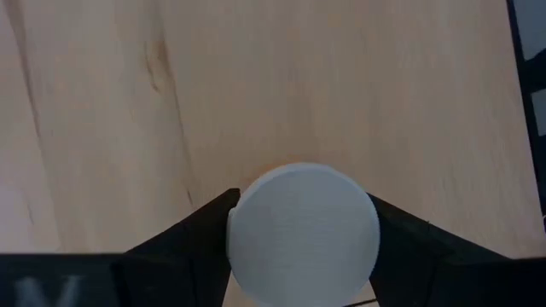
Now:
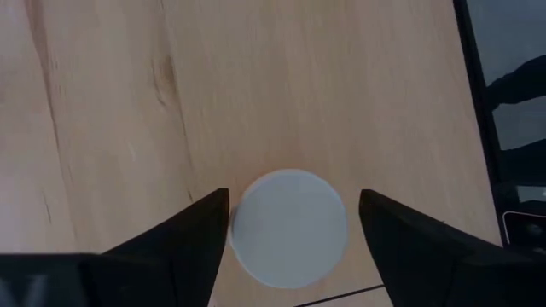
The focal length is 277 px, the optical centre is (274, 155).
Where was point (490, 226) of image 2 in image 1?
[536, 229]
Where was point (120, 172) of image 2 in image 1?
[111, 168]
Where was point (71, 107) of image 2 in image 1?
[54, 95]
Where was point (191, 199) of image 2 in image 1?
[190, 200]
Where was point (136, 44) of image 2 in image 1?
[125, 23]
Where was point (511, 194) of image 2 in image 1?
out of view
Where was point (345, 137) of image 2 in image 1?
[367, 127]
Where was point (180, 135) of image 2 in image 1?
[177, 125]
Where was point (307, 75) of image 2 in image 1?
[322, 54]
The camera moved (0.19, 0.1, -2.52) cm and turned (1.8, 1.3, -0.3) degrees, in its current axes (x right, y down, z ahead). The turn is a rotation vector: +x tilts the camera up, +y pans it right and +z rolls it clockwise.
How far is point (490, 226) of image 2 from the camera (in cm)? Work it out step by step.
Same point in image 1: (536, 229)
Lens distortion: small
Without the rotation = (536, 229) rotated by (-1.8, -1.3, 0.3) degrees = (526, 238)
Shift in x = 526 - 490 = 36 px
Pixels from centre = 526 - 274 = 252 px
Depth = (focal length * move right - pixels from centre * move ahead) / shift = (277 * 0.19 - 252 * (-2.52)) / 36 = (52.63 - (-635.04)) / 36 = 687.67 / 36 = 19.1 cm
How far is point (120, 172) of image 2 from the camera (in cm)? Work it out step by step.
Same point in image 1: (111, 168)
Lens distortion: small
Without the rotation = (111, 168) rotated by (-1.8, -1.3, 0.3) degrees = (102, 176)
Shift in x = 102 - 120 = -18 px
Pixels from centre = 102 - 274 = -172 px
Depth = (focal length * move right - pixels from centre * move ahead) / shift = (277 * 0.19 - (-172) * (-2.52)) / (-18) = (52.63 - 433.44) / (-18) = -380.81 / (-18) = 21.2 cm
